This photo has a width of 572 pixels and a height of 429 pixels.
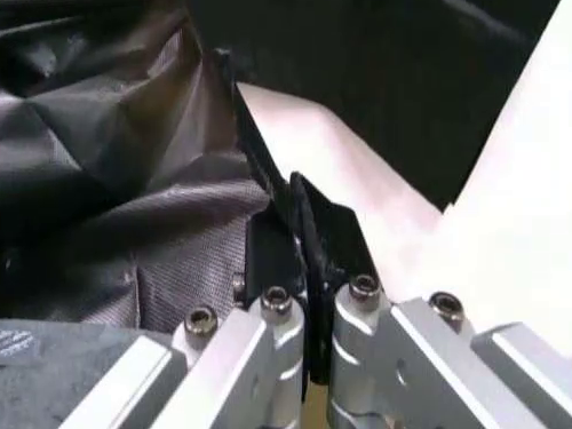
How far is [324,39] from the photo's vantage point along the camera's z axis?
0.335 metres

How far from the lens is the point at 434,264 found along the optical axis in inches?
17.27

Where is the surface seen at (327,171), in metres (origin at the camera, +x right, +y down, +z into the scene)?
(0.046, -0.037, 0.425)

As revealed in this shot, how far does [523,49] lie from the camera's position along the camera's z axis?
258mm

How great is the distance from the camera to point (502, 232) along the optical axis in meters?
0.395

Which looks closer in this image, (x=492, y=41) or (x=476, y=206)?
(x=492, y=41)

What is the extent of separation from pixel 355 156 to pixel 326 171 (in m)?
0.035

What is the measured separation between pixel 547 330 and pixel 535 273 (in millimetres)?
62

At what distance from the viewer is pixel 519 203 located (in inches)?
14.81

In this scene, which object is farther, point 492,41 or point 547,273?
point 547,273

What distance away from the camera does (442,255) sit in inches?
16.94

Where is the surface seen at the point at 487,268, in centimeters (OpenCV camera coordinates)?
(21.5, 4.3, 41.9)

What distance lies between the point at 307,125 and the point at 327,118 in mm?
24

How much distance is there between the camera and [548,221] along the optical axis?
0.376 m

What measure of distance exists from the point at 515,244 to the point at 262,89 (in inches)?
11.27

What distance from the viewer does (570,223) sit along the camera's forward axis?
0.371 m

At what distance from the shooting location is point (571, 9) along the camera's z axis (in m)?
0.296

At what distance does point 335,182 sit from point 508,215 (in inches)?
6.77

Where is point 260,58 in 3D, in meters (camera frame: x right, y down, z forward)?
(-0.026, -0.112, 0.353)

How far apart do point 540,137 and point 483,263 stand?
118mm
